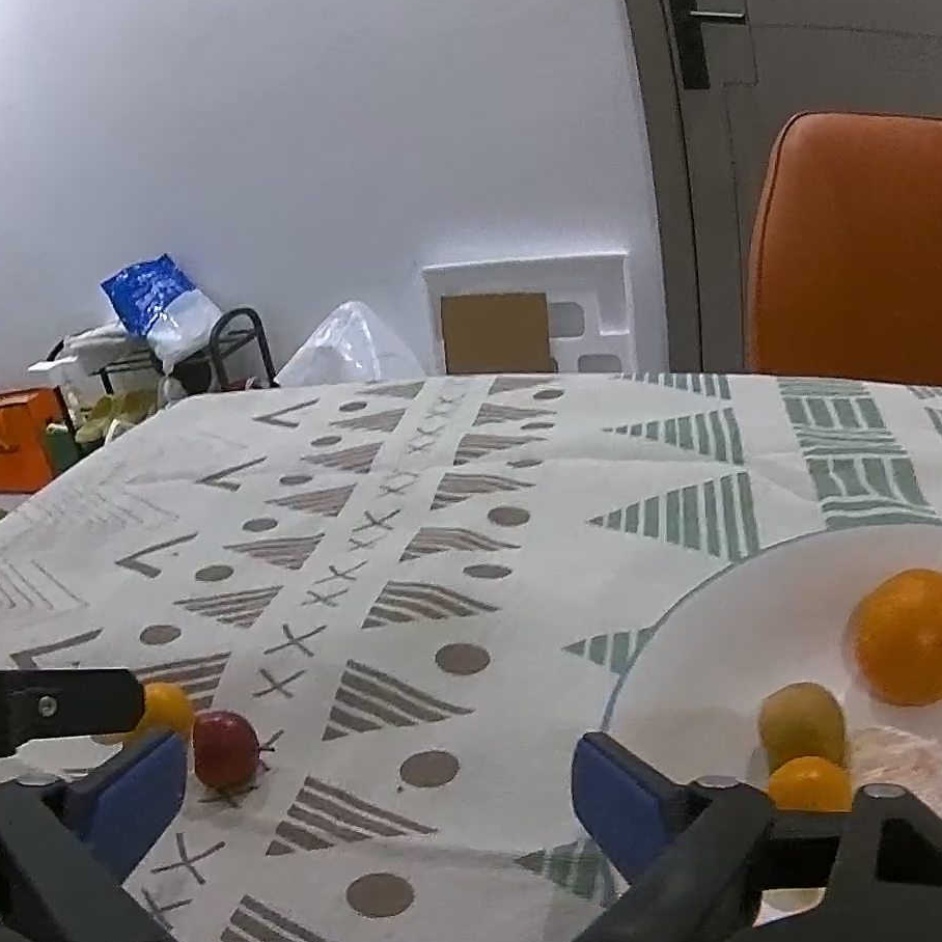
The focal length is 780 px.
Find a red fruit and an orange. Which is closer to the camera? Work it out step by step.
Red fruit: at (224, 739), depth ≈ 23.6 cm
Orange: at (915, 626), depth ≈ 18.2 cm
Compare the depths: 18.2 < 23.6
Answer: orange
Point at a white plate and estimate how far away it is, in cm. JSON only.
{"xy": [743, 649], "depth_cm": 20.9}
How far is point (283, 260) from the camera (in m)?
1.806
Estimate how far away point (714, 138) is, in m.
1.270
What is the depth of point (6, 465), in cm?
243.8
